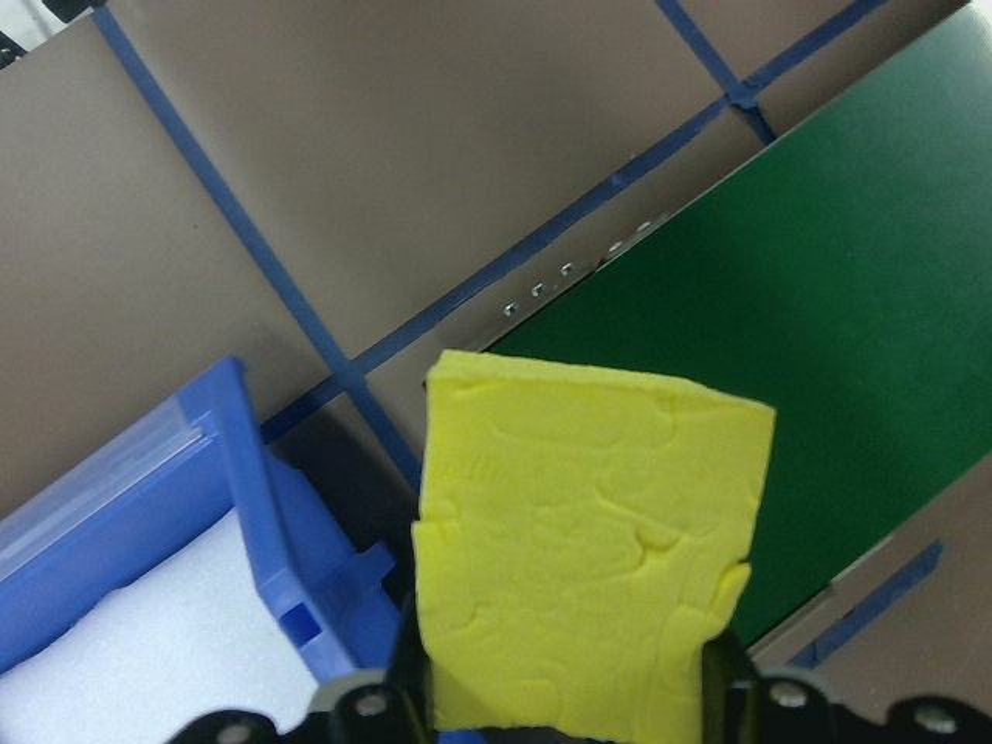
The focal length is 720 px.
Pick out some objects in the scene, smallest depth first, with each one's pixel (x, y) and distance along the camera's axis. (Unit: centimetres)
blue plastic bin: [165, 481], 28.1 cm
green board: [839, 281], 28.2 cm
white foam sheet: [194, 636], 30.5 cm

